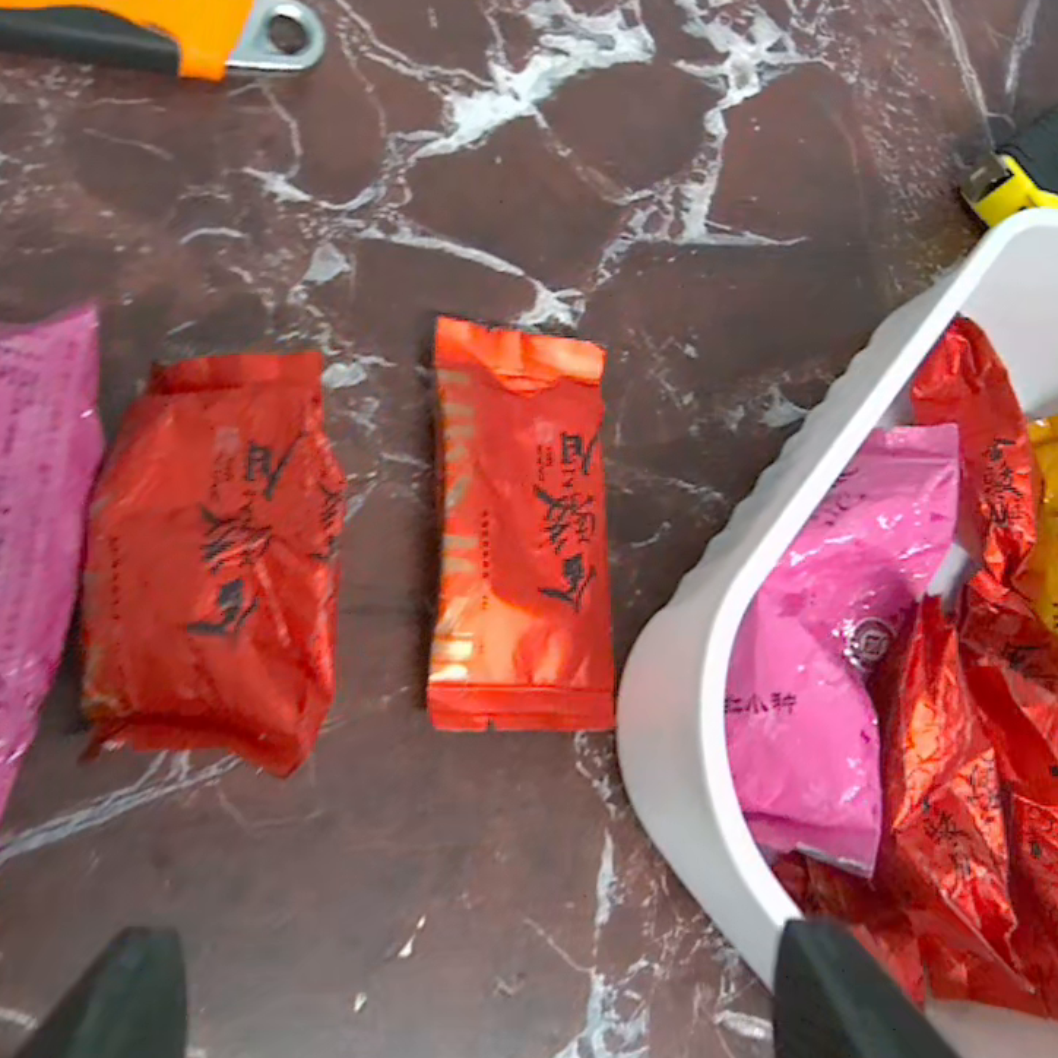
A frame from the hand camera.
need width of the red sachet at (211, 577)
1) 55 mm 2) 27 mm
1) 55 mm

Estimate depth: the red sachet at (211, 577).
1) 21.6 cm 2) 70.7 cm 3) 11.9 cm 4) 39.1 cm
1) 21.6 cm

